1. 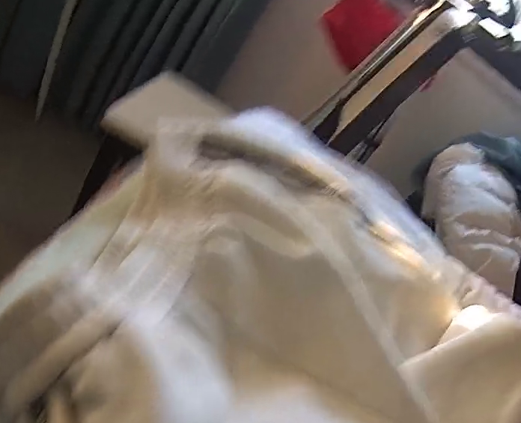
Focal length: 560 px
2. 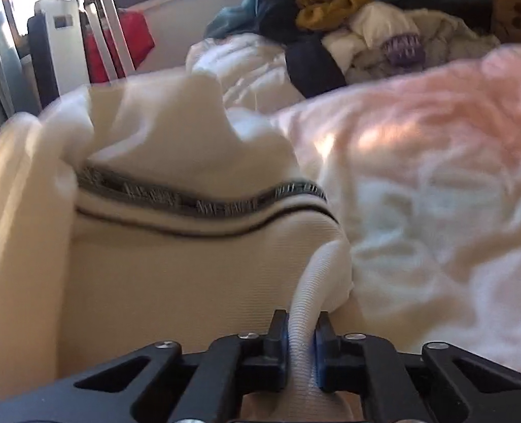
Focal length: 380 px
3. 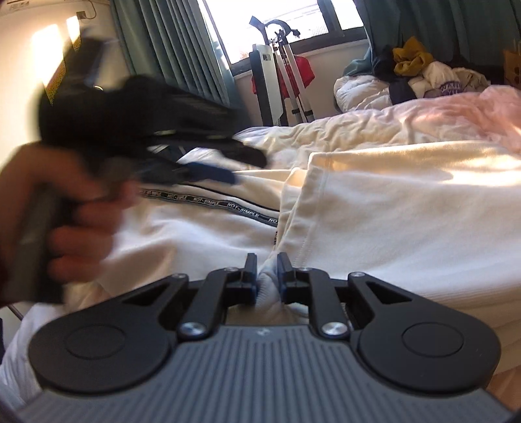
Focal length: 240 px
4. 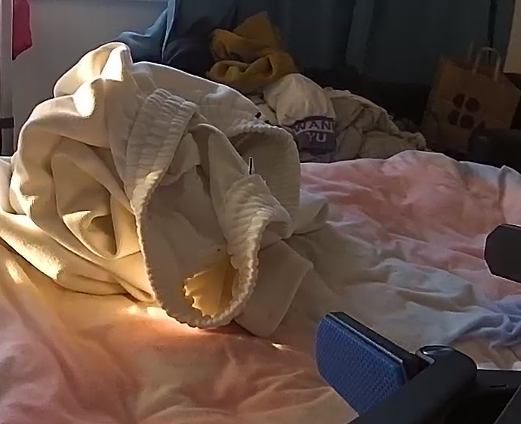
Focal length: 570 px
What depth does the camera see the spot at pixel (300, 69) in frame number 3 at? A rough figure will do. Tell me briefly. Approximately 1.3 m.
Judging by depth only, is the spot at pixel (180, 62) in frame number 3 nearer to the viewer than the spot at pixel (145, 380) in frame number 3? no
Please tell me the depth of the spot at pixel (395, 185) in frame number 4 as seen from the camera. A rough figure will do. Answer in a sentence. The depth is 0.7 m.
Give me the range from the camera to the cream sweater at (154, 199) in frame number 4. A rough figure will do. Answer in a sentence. The camera is 0.4 m from the cream sweater at (154, 199) in frame number 4.
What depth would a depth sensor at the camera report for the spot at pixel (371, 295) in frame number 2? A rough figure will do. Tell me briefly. 0.2 m.
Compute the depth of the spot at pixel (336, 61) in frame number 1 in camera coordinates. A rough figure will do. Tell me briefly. 1.7 m from the camera.
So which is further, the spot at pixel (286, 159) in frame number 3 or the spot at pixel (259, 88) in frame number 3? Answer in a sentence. I think the spot at pixel (259, 88) in frame number 3.
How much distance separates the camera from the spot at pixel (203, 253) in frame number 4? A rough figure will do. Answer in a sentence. The spot at pixel (203, 253) in frame number 4 sits about 0.4 m away.
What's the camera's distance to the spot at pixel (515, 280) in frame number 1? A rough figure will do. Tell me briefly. Around 1.2 m.
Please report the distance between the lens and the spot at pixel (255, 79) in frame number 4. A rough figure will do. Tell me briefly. About 1.3 m from the camera.
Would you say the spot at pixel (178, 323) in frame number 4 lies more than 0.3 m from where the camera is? yes
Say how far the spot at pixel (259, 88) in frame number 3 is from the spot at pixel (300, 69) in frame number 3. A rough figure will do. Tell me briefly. Around 0.6 m.
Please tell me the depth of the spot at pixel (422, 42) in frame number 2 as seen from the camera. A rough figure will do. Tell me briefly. Depth: 0.8 m.
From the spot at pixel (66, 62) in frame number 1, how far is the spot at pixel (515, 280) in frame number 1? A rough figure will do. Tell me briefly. roughly 1.5 m
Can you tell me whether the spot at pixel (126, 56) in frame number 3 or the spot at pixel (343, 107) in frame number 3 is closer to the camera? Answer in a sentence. The spot at pixel (343, 107) in frame number 3 is the nearer one.
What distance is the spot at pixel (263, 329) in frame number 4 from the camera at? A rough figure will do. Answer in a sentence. That's 0.4 m.
